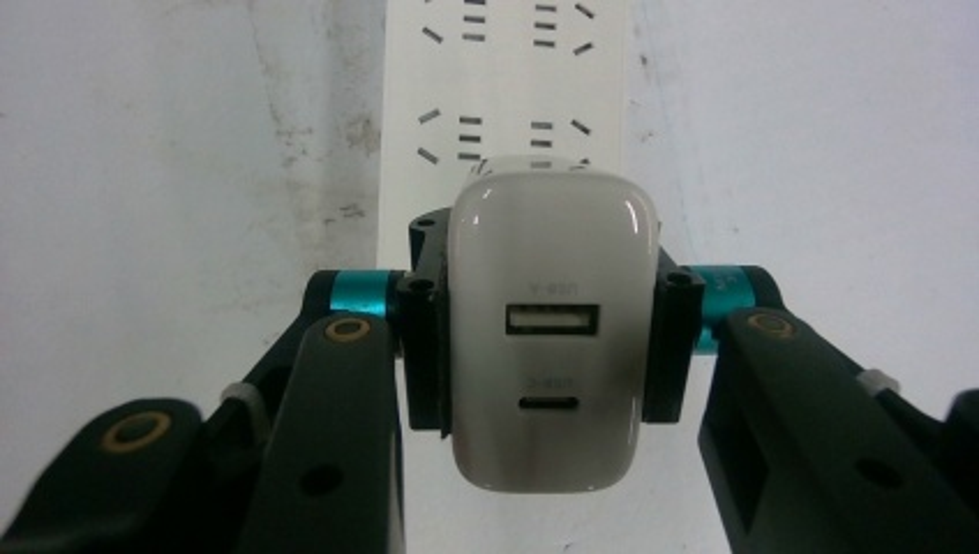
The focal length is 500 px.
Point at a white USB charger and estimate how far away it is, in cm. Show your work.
Pixel: (552, 335)
Edge pixels: (530, 491), (559, 169)
Size in the image = √((559 − 530)² + (491 − 169)²) = 323 px
Physical size ≈ 6.0 cm
Depth = focal length × physical size / size in the image = 500 × 6.0 / 323 = 9.3 cm
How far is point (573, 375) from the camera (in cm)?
9.0
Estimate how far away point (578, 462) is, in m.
0.094
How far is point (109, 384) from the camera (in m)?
0.186
